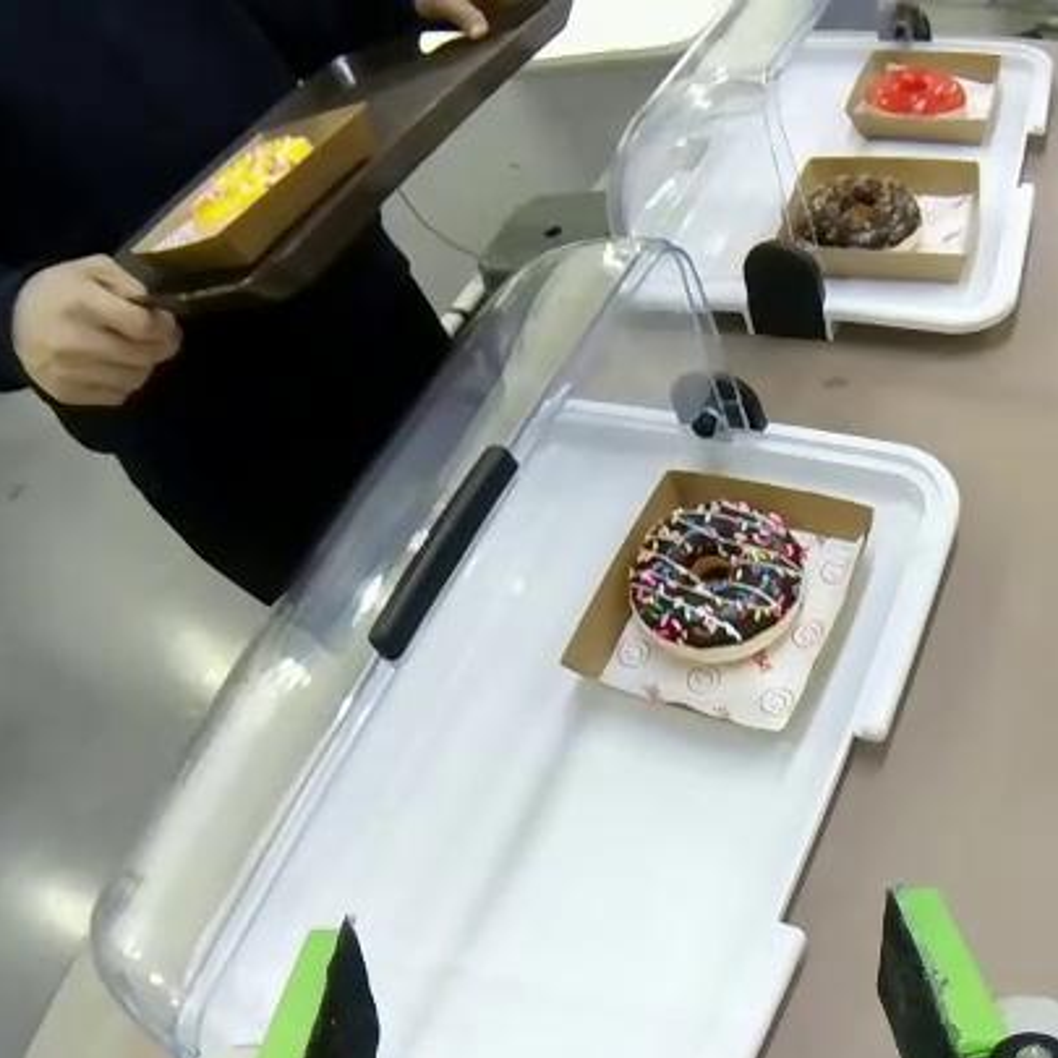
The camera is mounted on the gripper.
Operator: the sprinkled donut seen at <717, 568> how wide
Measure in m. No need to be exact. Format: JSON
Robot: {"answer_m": 0.09}
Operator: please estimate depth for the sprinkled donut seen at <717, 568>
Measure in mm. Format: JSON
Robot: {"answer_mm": 514}
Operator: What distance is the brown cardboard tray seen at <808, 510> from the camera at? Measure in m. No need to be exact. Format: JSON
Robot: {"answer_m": 0.52}
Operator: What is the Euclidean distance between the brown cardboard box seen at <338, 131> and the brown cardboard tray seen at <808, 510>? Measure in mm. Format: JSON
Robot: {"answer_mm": 372}
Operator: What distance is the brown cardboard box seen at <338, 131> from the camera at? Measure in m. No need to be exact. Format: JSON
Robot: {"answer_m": 0.52}
